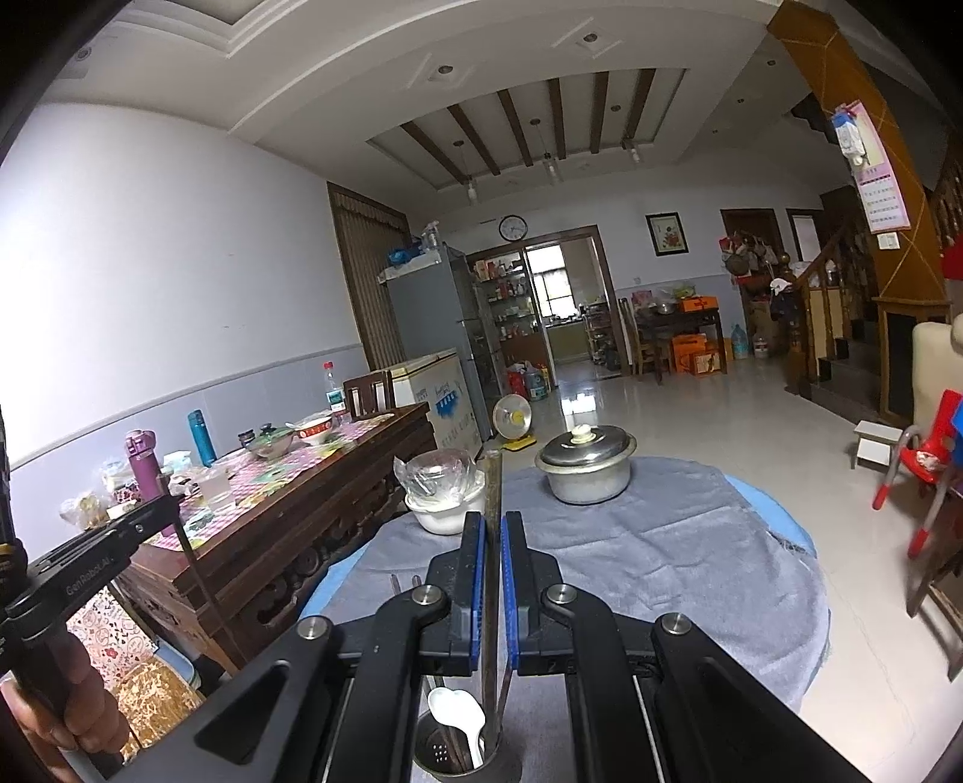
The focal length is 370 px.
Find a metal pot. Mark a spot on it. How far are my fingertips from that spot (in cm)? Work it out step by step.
Where the fingertips would meet: at (491, 526), depth ≈ 12.9 cm
Metal pot: at (587, 463), depth ≈ 68.9 cm
Ahead = object depth − fingertip depth = 68.9 − 12.9 = 56.0 cm
Right of the fingertips ≈ 18.8 cm
Down from the fingertips ≈ 3.7 cm
Straight-line distance = √(ahead² + right² + down²) = √(56.0² + 18.8² + 3.7²) = 59.2 cm
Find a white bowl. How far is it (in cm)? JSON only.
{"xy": [443, 523], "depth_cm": 72.5}
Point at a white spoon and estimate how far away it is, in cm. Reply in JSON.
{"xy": [452, 708], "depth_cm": 23.1}
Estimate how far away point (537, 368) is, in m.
4.766
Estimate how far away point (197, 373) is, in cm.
127.5
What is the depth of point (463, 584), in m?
0.085
